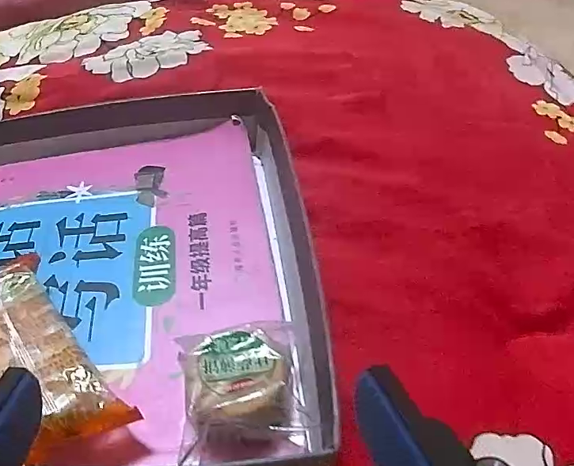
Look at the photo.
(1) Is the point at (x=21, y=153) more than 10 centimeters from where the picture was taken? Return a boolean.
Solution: true
